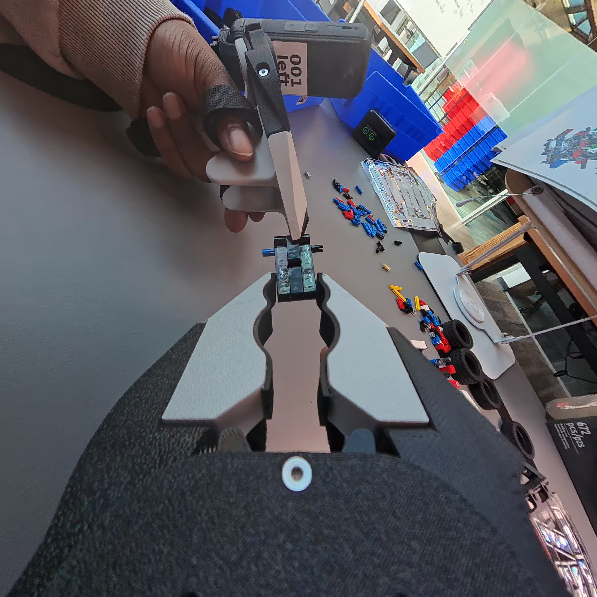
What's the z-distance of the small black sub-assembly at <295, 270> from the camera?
The small black sub-assembly at <295, 270> sits about 14.4cm away.
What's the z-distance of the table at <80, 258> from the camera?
The table at <80, 258> sits about 15.3cm away.
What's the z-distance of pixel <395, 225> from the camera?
Pixel <395, 225> sits about 43.9cm away.
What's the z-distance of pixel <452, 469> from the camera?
Pixel <452, 469> sits about 5.4cm away.
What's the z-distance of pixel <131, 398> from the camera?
Pixel <131, 398> sits about 6.8cm away.
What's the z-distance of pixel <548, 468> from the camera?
Pixel <548, 468> sits about 34.0cm away.
